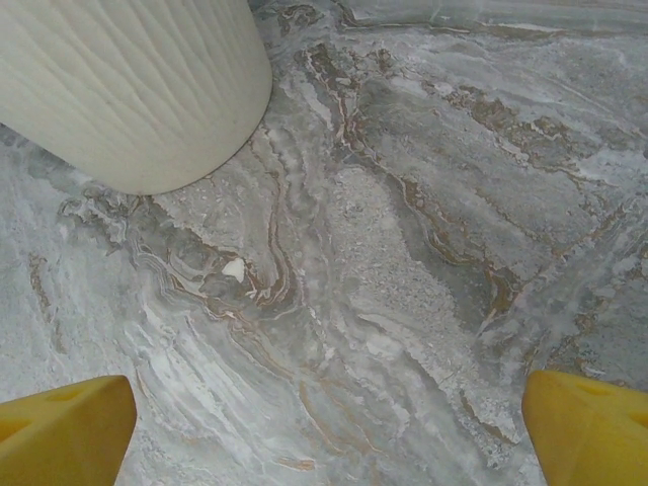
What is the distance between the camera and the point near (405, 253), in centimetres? Around 28.8 cm
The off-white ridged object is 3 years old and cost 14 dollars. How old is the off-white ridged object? 3 years old
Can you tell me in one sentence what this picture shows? A pale, ridged, rounded object sits on a grey and brown marble-patterned surface, with two yellow gripper fingers reaching in from the bottom corners.
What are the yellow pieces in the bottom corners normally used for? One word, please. Gripping
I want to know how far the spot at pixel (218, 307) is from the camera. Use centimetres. Around 31.0 cm
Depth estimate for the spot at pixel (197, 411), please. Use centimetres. Around 28.0 cm
